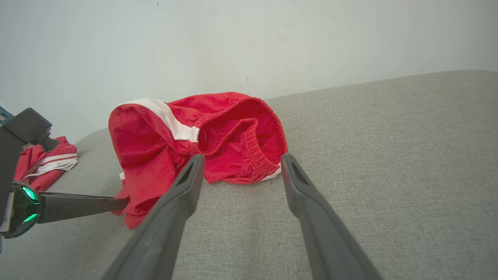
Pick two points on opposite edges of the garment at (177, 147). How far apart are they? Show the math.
True span ≈ 20.5 cm
Opposite edges: (121, 168), (273, 112)
Span in pixels = √((273 - 121)² + (168 - 112)²) = 162 px
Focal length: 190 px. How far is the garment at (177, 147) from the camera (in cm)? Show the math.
Depth = focal length × true span / span in pixels = 190 × 20.5 / 162 = 24.0 cm
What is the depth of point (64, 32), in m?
0.55
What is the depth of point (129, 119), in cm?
22.3
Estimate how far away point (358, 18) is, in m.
0.45
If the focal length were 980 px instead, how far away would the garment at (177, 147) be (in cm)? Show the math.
Depth = focal length × true span / span in pixels = 980 × 20.5 / 162 = 124.0 cm
